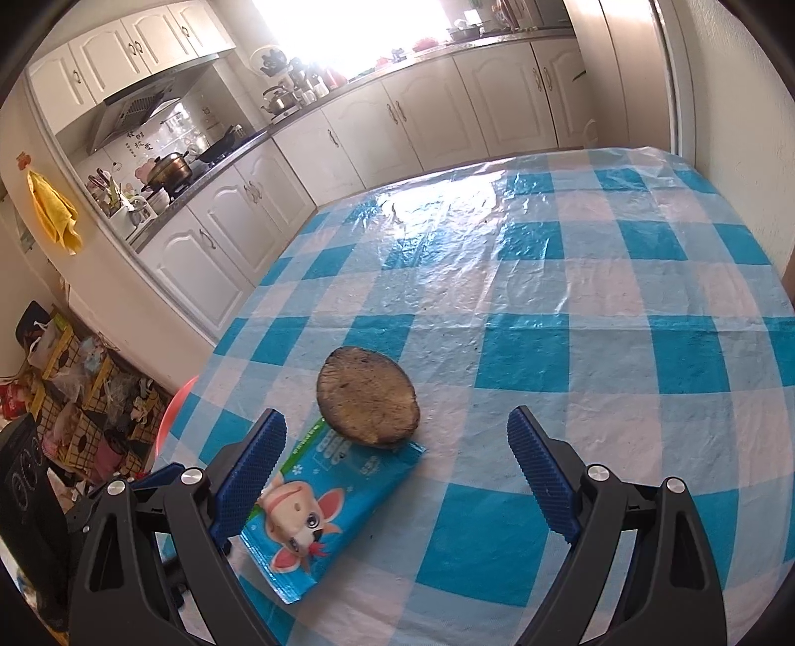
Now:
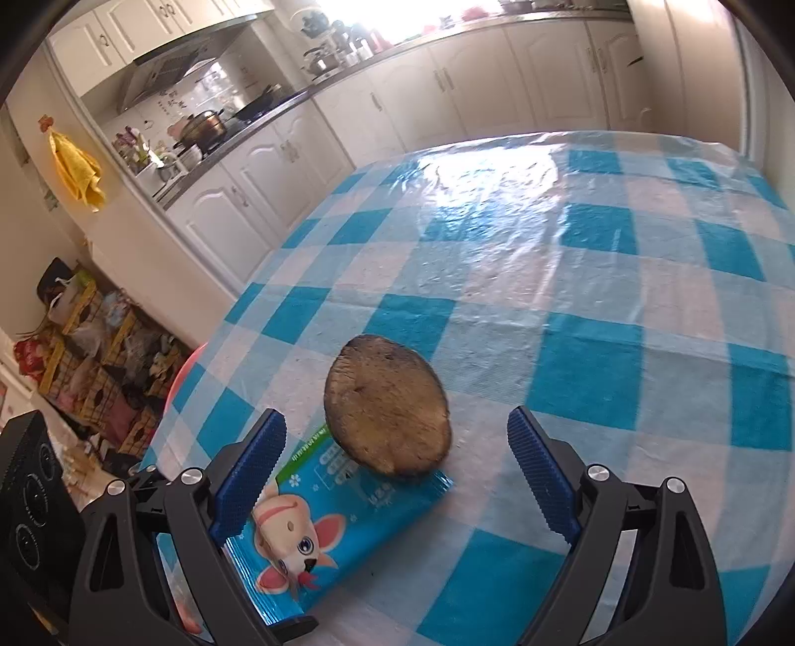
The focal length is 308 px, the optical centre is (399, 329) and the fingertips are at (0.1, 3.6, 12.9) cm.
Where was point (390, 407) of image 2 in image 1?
[370, 396]
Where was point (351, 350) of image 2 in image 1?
[334, 358]
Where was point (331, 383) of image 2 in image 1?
[321, 384]
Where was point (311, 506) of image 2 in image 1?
[314, 487]
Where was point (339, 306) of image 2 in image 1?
[318, 330]
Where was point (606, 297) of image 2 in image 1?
[537, 296]
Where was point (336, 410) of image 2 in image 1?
[327, 402]
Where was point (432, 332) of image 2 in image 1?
[397, 341]
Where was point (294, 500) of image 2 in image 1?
[299, 485]
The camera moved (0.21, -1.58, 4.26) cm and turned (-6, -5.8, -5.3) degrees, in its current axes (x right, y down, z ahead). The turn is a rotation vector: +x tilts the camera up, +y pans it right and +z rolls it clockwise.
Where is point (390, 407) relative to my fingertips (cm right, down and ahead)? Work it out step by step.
In image 1: (370, 396)
Lens distortion: small
With the camera's turn undone = (370, 396) rotated by (6, 5.8, 5.3) degrees = (397, 361)
Shift in y = 361 - 407 = -46 px
Pixels from centre = 361 - 329 = 32 px
Depth = (focal length · move down - pixels from centre · move ahead) / shift = (308 · (-1.58) - 32 · 4.26) / (-46) = (-486.64 - 136.32) / (-46) = -622.96 / (-46) = 13.5 cm
Right of the camera = (x - centre x) · depth / focal length = (390 - 399) · 13.5 / 308 = -0.4 cm
Down from the camera = (y - centre y) · depth / focal length = (407 - 329) · 13.5 / 308 = 3.4 cm
Offset = (right, down, depth) - fingertips = (-0.4, 3.4, 13.5) - (0.1, 3.6, 12.9) = (-0.5, -0.2, 0.6) cm
If I closed now, would that point be between the fingertips? maybe
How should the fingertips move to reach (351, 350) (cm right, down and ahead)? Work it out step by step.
In image 1: (334, 358)
Lens distortion: small
With the camera's turn undone = (334, 358) rotated by (6, 5.8, 5.3) degrees = (365, 321)
Shift in y = 321 - 350 = -29 px
Pixels from centre = 321 - 329 = -8 px
Depth = (focal length · move down - pixels from centre · move ahead) / shift = (308 · (-1.58) - (-8) · 4.26) / (-29) = (-486.64 - (-34.08)) / (-29) = -452.56 / (-29) = 15.6 cm
Right of the camera = (x - centre x) · depth / focal length = (351 - 399) · 15.6 / 308 = -2.4 cm
Down from the camera = (y - centre y) · depth / focal length = (350 - 329) · 15.6 / 308 = 1.1 cm
Offset = (right, down, depth) - fingertips = (-2.4, 1.1, 15.6) - (0.1, 3.6, 12.9) = (-2.5, -2.5, 2.7) cm
If I closed now, would that point be between the fingertips? no
